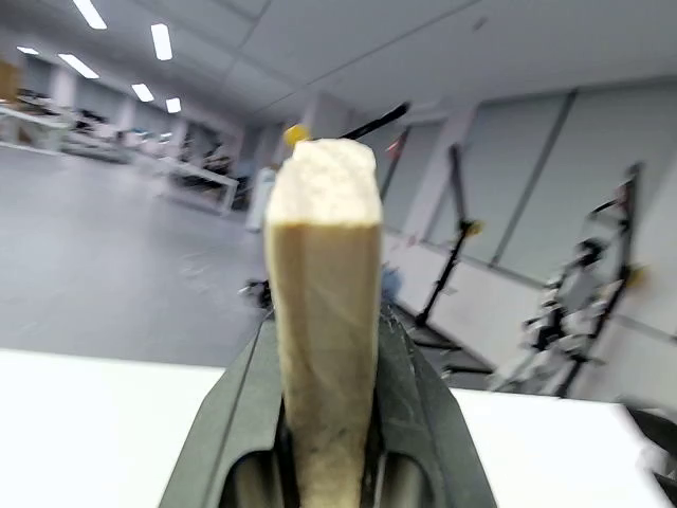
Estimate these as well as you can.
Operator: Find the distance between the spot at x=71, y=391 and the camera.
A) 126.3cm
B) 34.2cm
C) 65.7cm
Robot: B
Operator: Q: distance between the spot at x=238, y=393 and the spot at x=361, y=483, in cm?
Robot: 3.0cm
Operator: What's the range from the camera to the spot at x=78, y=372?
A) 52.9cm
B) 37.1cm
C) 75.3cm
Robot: B
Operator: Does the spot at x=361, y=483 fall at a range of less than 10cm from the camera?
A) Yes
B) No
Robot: A
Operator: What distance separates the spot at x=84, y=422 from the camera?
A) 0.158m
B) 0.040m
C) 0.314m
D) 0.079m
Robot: C
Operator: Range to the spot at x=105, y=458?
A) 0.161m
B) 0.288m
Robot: B
